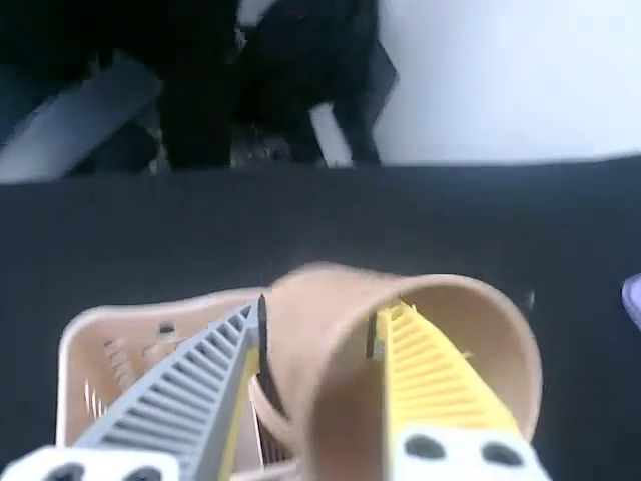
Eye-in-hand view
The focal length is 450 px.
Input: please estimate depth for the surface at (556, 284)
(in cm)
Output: about 53 cm
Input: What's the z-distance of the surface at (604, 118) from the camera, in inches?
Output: about 27 in
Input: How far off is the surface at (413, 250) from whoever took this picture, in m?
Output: about 0.51 m
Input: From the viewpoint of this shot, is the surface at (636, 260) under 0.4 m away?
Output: no
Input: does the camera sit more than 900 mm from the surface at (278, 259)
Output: no
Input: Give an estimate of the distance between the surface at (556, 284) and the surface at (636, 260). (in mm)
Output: about 138 mm
